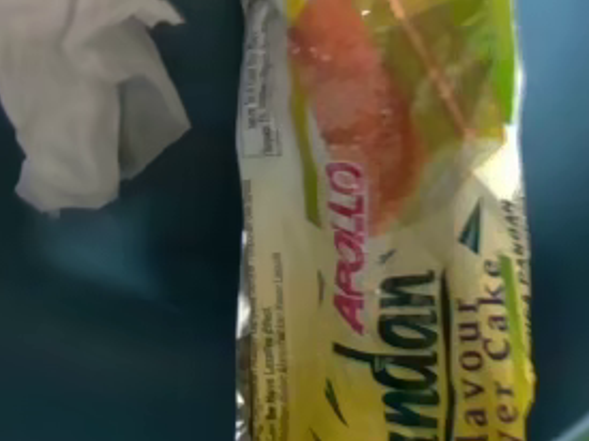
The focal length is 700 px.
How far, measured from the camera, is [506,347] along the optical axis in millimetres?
106

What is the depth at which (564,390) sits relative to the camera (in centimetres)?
11.5

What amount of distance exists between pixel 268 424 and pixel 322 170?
41mm

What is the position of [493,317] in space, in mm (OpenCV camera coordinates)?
(31, 15, 107)

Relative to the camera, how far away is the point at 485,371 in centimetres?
10.5

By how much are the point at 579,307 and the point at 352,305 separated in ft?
0.15

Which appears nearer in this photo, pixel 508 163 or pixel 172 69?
pixel 508 163

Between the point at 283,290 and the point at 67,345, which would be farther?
the point at 67,345

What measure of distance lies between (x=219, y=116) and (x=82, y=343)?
2.08 inches

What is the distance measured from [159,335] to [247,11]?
2.56 inches

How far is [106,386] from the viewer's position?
0.420 ft

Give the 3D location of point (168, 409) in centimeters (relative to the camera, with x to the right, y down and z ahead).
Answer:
(-2.3, 3.5, 12.7)

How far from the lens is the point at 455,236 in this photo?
0.11m

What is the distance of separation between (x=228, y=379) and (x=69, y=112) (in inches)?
2.29

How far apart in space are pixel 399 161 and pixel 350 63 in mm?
19

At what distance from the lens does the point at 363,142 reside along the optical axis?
0.11 meters

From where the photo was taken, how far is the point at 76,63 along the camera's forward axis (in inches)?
4.82

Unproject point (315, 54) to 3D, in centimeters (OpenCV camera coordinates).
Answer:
(0.4, -2.8, 12.0)

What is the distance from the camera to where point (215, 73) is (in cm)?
14.5

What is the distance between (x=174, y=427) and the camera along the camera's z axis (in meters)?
0.12
